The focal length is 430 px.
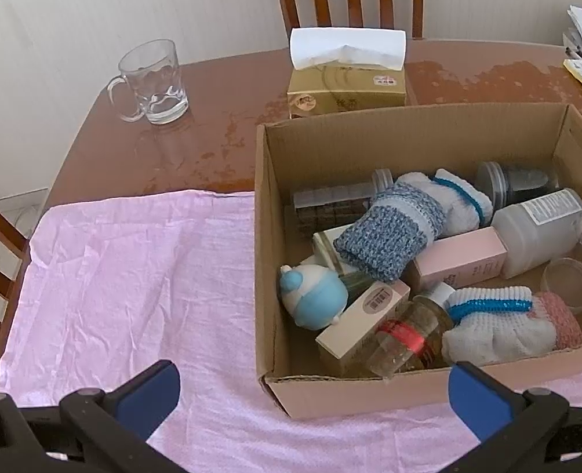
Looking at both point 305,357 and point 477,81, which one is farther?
point 477,81

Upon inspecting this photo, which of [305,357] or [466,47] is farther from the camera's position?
[466,47]

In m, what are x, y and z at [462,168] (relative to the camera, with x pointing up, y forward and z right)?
(0.067, 0.390, 0.164)

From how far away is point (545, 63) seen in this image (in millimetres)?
551

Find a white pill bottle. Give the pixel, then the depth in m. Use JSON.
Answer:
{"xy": [540, 228], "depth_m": 0.304}

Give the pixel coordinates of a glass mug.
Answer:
(152,83)

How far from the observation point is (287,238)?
1.309 ft

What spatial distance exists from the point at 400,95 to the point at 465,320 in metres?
0.268

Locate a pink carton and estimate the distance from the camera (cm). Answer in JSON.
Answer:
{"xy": [465, 259], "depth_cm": 32.5}

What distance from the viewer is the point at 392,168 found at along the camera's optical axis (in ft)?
1.276

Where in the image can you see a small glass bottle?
[407, 332]

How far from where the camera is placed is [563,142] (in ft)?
1.150

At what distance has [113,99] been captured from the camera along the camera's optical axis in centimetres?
61.0

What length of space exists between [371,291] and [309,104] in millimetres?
246

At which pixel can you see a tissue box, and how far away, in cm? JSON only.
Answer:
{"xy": [349, 77], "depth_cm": 46.1}

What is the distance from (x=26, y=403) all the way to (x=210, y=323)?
203 mm

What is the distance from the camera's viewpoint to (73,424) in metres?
0.078

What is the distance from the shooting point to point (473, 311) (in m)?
0.279

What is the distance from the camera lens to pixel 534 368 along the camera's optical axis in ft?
0.731

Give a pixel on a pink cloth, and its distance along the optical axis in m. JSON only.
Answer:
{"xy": [134, 274], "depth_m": 0.407}

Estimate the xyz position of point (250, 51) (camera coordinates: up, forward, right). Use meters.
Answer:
(0.529, 1.153, -0.121)

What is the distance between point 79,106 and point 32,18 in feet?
1.175

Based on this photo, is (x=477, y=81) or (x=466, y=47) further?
(x=466, y=47)
